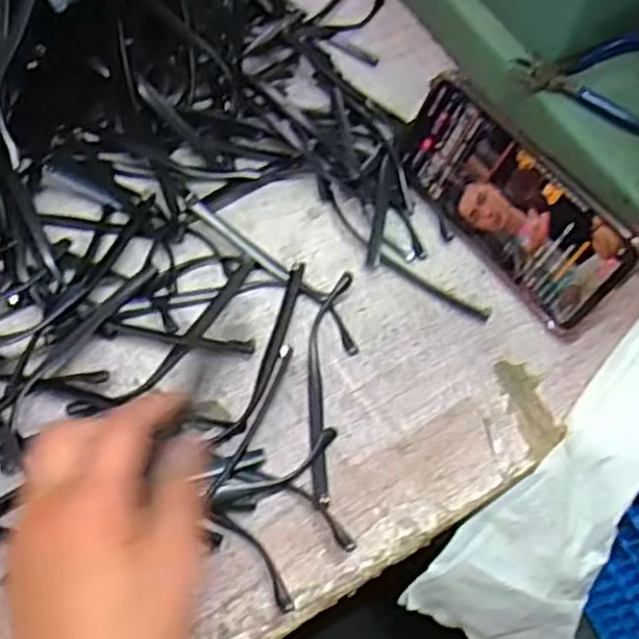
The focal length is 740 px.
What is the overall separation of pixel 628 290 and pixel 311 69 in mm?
269

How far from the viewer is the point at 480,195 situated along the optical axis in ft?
1.50

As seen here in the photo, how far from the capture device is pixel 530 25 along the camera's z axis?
50.9cm

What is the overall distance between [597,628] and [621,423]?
2.625ft

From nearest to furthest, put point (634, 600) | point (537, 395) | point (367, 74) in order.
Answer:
1. point (537, 395)
2. point (367, 74)
3. point (634, 600)

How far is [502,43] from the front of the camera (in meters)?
0.52

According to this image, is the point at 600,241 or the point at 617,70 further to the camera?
the point at 617,70

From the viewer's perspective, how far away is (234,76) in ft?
1.62

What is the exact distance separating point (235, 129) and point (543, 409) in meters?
0.26

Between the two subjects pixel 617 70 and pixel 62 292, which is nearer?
pixel 62 292

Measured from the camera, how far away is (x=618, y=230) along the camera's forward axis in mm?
404

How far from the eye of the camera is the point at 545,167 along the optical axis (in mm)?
425

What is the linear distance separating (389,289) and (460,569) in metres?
0.17

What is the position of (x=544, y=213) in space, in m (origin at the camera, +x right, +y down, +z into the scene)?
(0.132, -0.062, 0.435)

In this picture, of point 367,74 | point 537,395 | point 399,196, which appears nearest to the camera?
point 537,395

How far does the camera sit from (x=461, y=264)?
1.554ft

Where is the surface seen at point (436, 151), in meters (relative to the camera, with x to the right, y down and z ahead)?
(0.075, -0.107, 0.473)

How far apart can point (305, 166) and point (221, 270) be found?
9.7 centimetres

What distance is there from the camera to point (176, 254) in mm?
458

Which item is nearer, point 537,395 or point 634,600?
point 537,395

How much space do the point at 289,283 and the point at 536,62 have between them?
238 mm

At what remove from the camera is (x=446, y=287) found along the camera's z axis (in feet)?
1.53

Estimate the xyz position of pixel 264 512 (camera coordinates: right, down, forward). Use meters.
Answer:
(-0.029, 0.101, 0.384)
